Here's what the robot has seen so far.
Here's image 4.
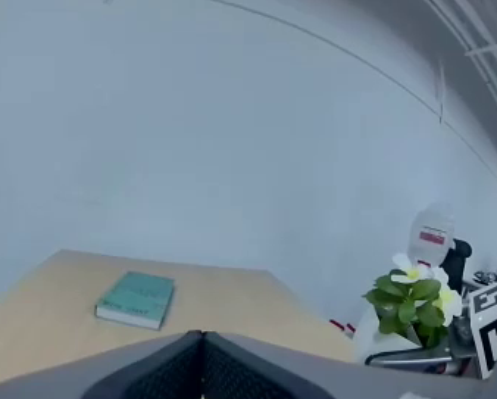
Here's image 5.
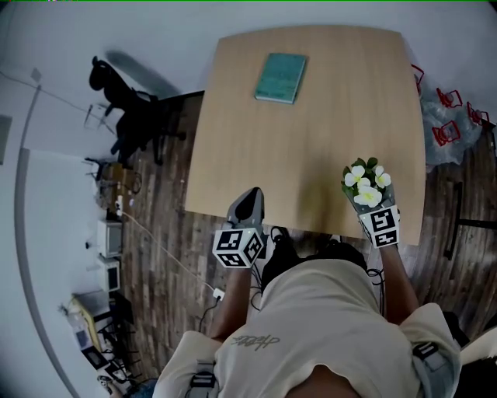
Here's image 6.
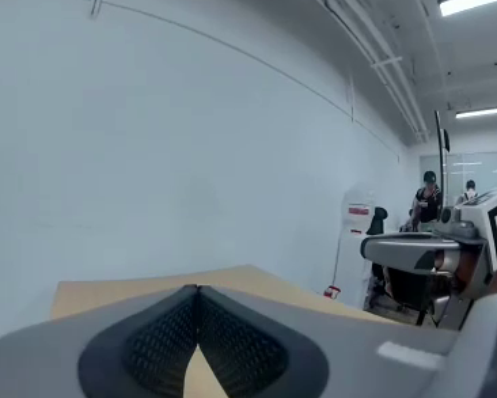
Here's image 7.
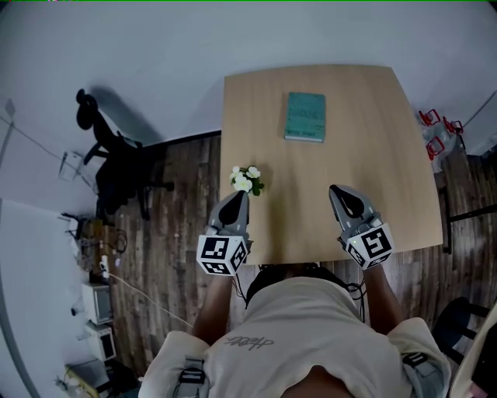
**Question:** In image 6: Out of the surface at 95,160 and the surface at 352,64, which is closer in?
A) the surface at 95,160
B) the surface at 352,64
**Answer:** A)

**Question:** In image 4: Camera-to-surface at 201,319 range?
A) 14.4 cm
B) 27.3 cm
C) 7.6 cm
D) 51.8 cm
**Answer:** D)

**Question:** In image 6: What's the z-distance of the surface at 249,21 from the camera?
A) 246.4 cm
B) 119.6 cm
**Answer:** B)

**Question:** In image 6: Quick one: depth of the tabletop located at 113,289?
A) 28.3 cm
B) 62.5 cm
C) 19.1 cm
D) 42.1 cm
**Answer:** B)

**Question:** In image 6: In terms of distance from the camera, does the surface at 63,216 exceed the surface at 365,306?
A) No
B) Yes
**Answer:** A)

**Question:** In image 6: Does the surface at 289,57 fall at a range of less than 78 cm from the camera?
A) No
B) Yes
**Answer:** A)

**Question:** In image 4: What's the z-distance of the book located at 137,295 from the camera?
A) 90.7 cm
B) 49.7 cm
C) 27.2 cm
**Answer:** B)

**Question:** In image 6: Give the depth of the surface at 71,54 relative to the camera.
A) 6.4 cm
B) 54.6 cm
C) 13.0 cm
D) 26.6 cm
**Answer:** B)

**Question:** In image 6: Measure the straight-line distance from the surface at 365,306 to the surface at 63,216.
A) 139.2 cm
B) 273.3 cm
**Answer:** B)

